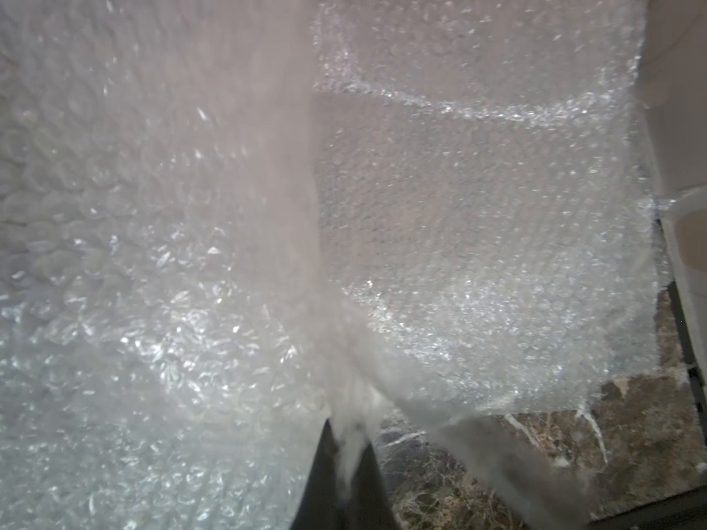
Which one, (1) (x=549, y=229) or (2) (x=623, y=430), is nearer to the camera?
(1) (x=549, y=229)

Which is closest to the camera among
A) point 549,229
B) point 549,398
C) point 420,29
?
point 420,29

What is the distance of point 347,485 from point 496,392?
207mm

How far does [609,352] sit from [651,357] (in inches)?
1.74

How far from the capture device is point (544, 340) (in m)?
0.234

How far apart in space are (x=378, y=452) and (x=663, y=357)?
9.92 inches

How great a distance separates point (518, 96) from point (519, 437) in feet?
0.801

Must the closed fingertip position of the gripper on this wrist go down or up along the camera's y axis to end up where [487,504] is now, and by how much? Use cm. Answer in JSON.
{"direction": "down", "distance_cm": 13.0}

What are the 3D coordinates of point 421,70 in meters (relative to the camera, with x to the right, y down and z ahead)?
(0.046, -0.125, 0.205)

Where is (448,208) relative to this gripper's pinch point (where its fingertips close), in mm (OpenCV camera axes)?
(70, -88, 120)

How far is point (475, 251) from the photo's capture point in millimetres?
217

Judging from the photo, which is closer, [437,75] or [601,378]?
[437,75]

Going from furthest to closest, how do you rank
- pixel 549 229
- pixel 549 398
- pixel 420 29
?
pixel 549 398, pixel 549 229, pixel 420 29

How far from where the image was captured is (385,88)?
0.208 m

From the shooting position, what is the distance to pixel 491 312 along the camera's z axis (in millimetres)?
223

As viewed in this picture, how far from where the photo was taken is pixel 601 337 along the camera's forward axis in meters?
0.244

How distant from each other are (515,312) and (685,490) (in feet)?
0.708

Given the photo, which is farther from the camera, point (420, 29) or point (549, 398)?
point (549, 398)

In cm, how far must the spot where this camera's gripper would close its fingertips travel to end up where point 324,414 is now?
14.5

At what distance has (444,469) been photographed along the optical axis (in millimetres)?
242

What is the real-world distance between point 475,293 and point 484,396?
0.274 feet

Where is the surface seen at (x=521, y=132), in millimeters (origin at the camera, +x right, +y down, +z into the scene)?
(117, -86, 211)

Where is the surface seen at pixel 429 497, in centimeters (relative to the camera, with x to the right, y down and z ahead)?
(6.1, 17.4, 24.1)

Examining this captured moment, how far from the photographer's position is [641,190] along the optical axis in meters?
0.235

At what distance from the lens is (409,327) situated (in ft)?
0.718

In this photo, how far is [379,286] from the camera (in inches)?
8.43
